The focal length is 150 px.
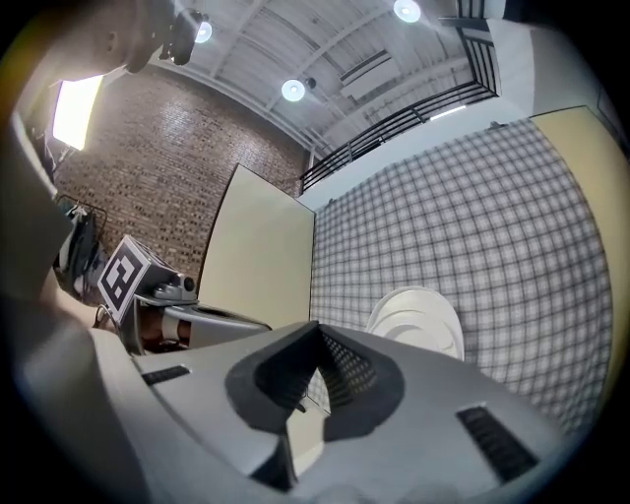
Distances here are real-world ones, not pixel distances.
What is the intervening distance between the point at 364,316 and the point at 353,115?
455.4 cm

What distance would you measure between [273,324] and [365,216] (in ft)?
3.28

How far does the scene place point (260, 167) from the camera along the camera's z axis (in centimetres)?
281.3

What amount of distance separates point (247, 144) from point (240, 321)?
12.299ft

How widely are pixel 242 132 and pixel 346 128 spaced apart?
2696 millimetres

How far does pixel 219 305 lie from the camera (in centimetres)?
71.3

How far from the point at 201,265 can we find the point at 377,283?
38.79 inches

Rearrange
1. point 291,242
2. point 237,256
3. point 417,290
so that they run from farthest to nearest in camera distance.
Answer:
1. point 291,242
2. point 237,256
3. point 417,290

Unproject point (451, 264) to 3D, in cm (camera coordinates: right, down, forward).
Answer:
(59.2, 6.3, 51.9)

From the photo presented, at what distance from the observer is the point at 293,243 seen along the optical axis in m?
1.24

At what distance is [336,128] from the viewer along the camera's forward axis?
3429mm

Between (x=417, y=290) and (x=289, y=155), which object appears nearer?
(x=417, y=290)

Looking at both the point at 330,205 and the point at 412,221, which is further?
the point at 330,205

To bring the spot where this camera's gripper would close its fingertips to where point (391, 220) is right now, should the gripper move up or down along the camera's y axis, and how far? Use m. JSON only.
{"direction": "up", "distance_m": 0.225}

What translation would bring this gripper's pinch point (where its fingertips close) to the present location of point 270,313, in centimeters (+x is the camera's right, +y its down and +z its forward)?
(-32.2, 39.2, 85.6)

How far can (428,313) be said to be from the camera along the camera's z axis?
1.255 ft

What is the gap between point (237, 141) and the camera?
2.47 meters

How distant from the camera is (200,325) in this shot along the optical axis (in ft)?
0.31

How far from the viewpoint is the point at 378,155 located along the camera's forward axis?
1.82 metres

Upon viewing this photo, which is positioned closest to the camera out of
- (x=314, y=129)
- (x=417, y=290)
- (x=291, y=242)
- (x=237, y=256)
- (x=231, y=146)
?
(x=417, y=290)

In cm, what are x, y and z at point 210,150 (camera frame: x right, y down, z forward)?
(-194.7, -182.1, 203.6)

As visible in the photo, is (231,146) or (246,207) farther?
(231,146)

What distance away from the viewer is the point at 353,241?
1015 mm

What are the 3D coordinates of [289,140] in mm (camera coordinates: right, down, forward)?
(-780, -3143, 3627)

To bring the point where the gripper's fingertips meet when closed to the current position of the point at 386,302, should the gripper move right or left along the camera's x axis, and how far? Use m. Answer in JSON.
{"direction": "right", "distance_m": 0.285}

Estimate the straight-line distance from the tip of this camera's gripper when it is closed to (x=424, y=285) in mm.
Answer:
709

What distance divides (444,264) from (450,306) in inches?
10.24
